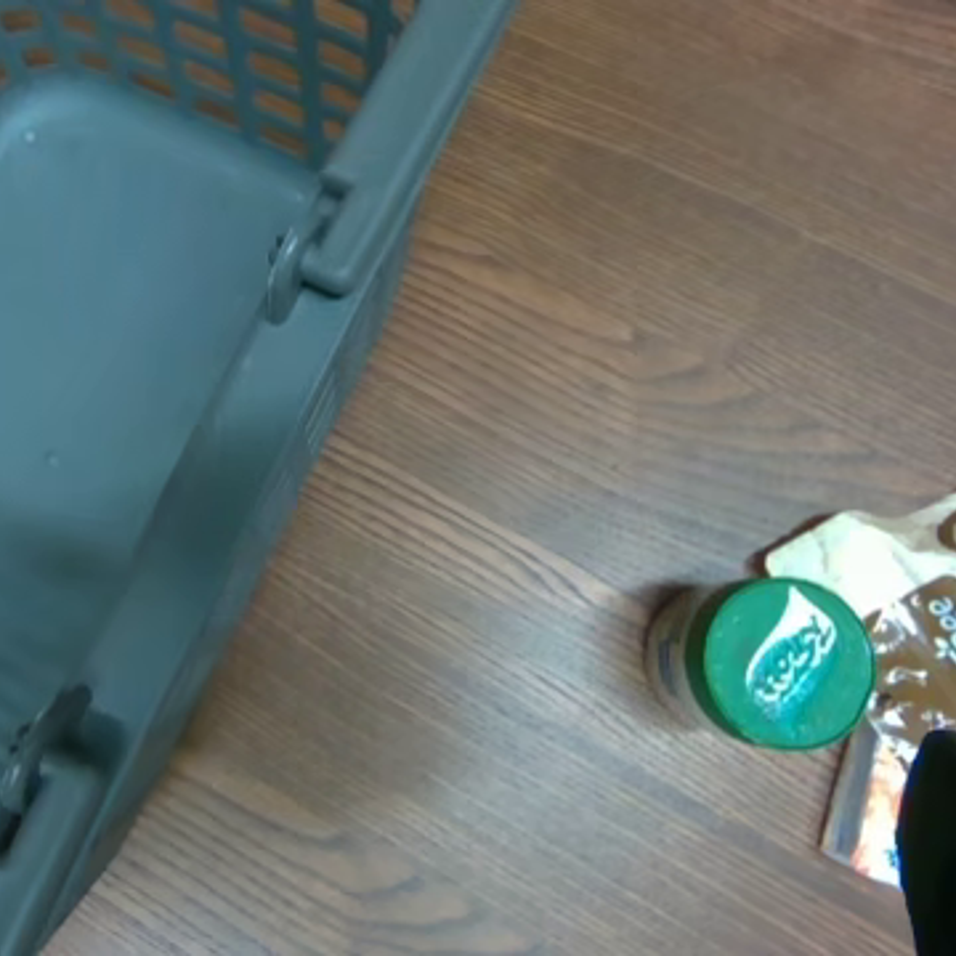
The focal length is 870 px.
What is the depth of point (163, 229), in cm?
44.3
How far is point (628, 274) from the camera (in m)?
0.445
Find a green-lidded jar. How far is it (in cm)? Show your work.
Location: (782, 659)
Edges: (766, 580), (766, 747)
Apparent span = 747 - 580 = 167 px
True span ≈ 6.2 cm
Distance = focal length * true span / apparent span = 870 * 6.2 / 167 = 32.3 cm
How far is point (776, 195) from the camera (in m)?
0.451
